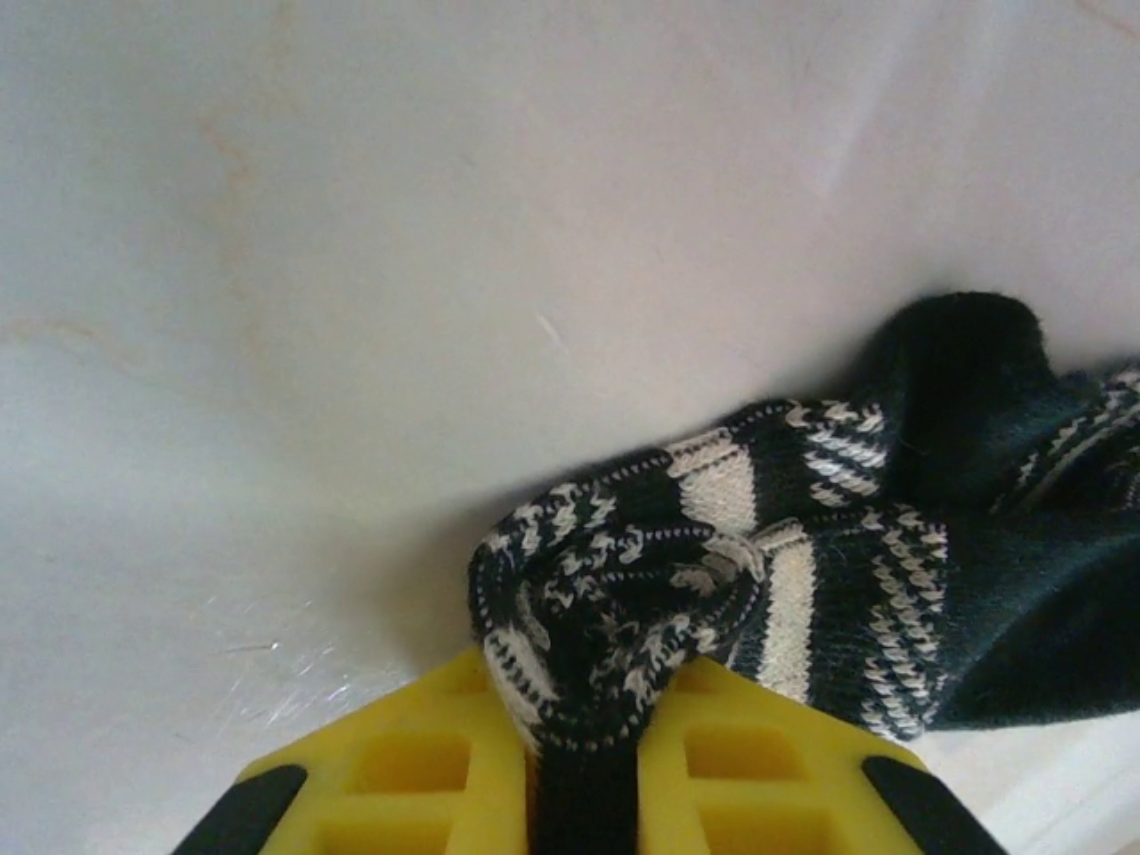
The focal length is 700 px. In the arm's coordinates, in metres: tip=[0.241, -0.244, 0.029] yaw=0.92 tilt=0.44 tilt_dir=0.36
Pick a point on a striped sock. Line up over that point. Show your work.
Striped sock: at (749, 570)
Going straight down, the gripper lands at: (549, 613)
Offset right in the picture: about 0.021 m
Offset up in the picture: about 0.017 m
Picture right, in the arm's axes = (cos(yaw), sin(yaw)) = (cos(0.92), sin(0.92)) = (0.606, 0.796)
Picture up, in the arm's axes = (-sin(yaw), cos(yaw)) = (-0.796, 0.606)
Move = offset right * picture right + offset up * picture up = 0.021 * (0.606, 0.796) + 0.017 * (-0.796, 0.606) = (-0.001, 0.027) m
New position = tip + move = (0.241, -0.244) + (-0.001, 0.027) = (0.240, -0.217) m
Length of the move = sqrt((-0.001)^2 + 0.027^2) = 0.027 m
Lined up already (within 0.02 m)? 0.027 >= 0.02, so no
